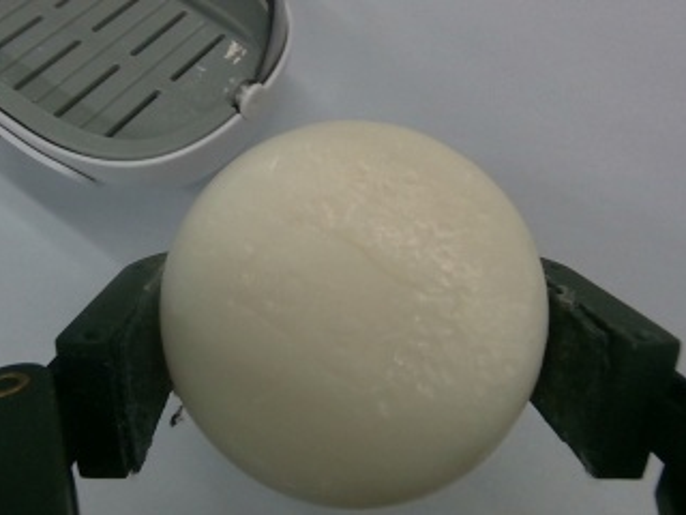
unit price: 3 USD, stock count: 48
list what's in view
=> A round off-white object, two dark gripper jaws and part of a grey slotted tray with a pale rim on a light surface.
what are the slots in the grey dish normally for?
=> Letting water drain.
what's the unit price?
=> 3 USD
Give me the range from the camera to the point at (401,106). [centimetres]
=> 17.5 centimetres.
farther from camera: the soap dish located at (95,74) or the point at (657,134)?
=> The point at (657,134).
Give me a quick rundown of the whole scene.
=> A gripper with dark jaws on the left and right is holding a round, off-white object that looks like a bar of soap. Behind it at the top left is part of a grey slotted dish with a pale rim. The background is a plain, light grey-blue surface.
